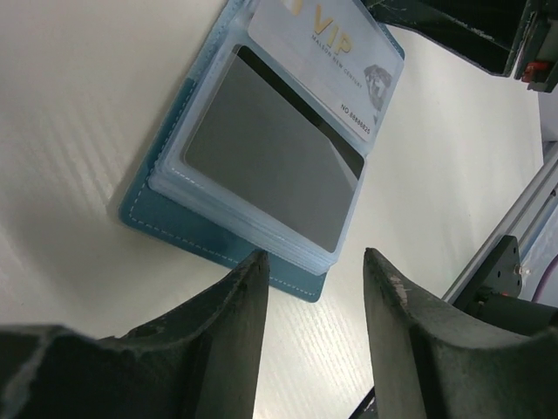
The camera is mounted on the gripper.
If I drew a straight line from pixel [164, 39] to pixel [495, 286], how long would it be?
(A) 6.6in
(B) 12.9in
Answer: (B)
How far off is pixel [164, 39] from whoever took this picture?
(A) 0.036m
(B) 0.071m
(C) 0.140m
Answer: (C)
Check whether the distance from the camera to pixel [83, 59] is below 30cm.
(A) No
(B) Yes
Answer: (B)
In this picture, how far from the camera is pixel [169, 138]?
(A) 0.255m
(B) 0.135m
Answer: (B)
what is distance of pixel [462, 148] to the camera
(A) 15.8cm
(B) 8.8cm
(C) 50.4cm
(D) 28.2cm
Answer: (D)
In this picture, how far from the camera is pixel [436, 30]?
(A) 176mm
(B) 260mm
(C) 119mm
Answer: (A)
